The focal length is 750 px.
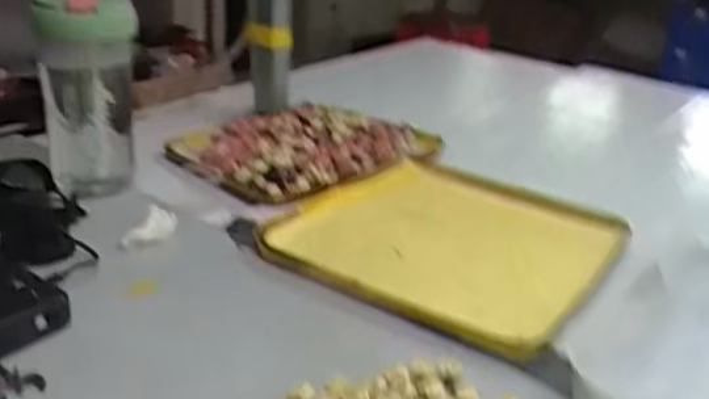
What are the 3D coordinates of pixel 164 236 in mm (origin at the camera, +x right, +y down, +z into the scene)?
(-150, 30, 591)

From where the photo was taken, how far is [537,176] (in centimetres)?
113.1

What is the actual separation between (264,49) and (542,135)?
0.510 metres

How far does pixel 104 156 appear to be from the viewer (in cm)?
68.7

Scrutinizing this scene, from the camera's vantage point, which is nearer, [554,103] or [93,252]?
[93,252]

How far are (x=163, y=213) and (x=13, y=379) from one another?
205 mm

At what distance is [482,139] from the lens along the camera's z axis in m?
1.153

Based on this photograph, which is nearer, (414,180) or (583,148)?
(414,180)

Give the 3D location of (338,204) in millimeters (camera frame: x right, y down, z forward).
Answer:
(-15, 4, 663)

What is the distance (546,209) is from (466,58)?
772mm

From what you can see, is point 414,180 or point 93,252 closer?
point 93,252

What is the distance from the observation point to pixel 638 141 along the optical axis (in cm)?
114.1

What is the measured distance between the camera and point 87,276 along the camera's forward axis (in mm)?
540

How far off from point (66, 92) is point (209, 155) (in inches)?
7.04

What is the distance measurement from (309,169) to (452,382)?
30.4cm

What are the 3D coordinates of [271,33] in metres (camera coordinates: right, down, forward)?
(-0.093, -0.186, 0.837)

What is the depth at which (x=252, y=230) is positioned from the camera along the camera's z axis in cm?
60.6

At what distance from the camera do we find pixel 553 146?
1.164m

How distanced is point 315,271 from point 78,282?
0.171 metres

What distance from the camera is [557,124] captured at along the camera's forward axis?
1195 millimetres

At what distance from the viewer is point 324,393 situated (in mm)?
424

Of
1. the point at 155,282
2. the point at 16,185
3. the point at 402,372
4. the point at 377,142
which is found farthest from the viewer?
the point at 377,142

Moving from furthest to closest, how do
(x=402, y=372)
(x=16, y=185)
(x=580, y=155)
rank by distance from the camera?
(x=580, y=155) → (x=16, y=185) → (x=402, y=372)
